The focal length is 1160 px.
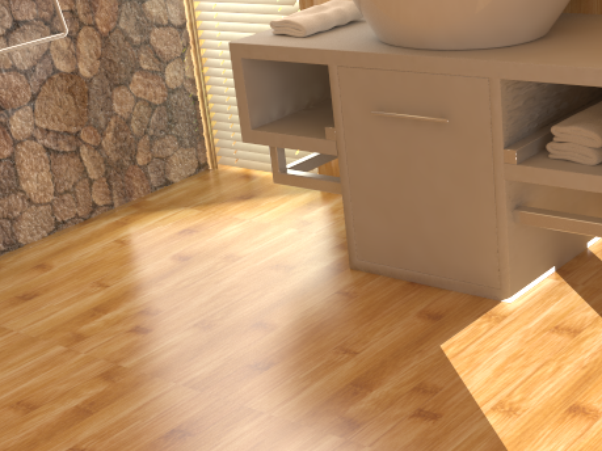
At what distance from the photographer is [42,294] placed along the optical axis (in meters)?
3.07

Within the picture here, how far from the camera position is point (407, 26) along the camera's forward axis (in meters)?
2.65

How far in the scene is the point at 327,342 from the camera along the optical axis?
2.60 meters

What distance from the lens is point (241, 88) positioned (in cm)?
303

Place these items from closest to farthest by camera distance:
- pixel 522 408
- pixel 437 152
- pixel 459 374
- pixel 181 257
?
pixel 522 408
pixel 459 374
pixel 437 152
pixel 181 257

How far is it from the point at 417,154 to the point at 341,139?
229mm

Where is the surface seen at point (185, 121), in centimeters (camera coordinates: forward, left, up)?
(382, 37, 34)

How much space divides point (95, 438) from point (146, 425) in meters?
0.10

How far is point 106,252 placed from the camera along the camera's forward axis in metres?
3.32

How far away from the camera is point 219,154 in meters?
3.92

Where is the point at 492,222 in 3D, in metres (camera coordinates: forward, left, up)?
(2.64, -0.44, 0.01)

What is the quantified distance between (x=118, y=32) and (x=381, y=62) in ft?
3.75

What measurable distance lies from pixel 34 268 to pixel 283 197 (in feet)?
2.59

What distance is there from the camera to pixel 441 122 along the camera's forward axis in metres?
2.65

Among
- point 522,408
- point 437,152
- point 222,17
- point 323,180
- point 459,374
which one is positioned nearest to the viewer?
point 522,408

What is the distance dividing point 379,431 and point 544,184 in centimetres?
69

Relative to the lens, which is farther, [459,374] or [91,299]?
[91,299]

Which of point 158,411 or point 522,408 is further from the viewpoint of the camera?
point 158,411

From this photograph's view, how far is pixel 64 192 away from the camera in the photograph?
3491mm

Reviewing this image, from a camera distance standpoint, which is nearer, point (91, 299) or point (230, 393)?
point (230, 393)

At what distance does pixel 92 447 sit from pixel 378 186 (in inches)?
38.3

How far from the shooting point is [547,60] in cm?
245

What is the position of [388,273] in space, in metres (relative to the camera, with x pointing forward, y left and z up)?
(2.91, -0.22, -0.12)
